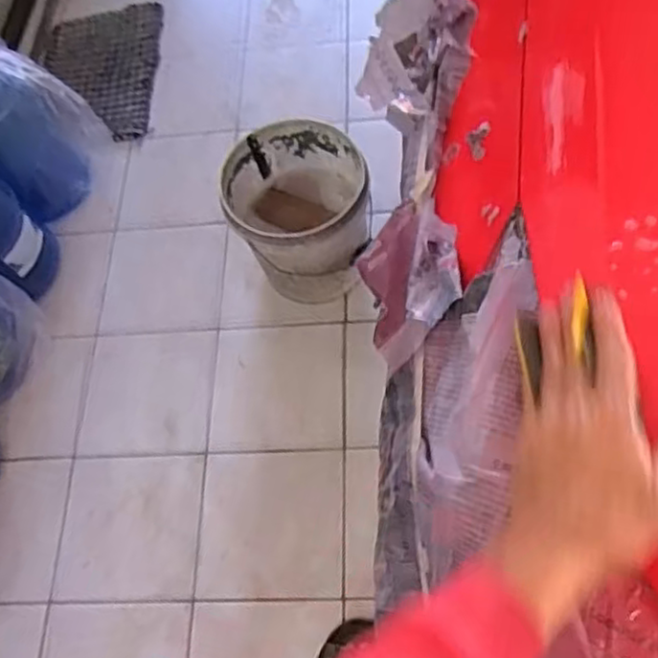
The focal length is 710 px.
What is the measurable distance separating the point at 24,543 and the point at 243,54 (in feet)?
4.424

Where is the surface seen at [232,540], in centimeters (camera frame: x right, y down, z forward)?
(-19.1, 42.0, 140.6)

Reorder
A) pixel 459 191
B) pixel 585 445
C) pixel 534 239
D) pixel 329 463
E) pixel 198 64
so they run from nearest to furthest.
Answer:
pixel 585 445
pixel 534 239
pixel 459 191
pixel 329 463
pixel 198 64

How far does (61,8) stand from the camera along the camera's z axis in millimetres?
2171

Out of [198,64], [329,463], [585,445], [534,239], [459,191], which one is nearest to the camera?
[585,445]

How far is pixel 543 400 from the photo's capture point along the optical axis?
1.476ft

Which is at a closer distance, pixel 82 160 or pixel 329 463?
pixel 329 463

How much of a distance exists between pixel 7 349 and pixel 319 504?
29.31 inches

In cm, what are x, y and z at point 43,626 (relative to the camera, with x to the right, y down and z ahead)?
(-54.0, 56.5, 136.1)

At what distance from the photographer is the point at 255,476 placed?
4.771 ft

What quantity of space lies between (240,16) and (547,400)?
6.133 ft

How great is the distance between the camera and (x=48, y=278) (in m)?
1.683

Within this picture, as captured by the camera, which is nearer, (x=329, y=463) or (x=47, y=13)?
(x=329, y=463)

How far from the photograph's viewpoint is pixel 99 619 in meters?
1.364

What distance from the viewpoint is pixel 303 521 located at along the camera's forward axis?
1.404 m

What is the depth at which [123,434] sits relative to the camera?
5.022 ft

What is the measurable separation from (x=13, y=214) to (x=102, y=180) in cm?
27.6

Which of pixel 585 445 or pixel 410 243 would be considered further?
pixel 410 243

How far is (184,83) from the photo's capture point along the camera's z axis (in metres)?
1.961

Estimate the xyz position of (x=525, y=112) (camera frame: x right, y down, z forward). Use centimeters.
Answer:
(16.5, -18.2, 58.8)

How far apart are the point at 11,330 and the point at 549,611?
1419mm

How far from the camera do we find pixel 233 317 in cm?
163.3

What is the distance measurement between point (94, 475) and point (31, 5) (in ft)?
4.933
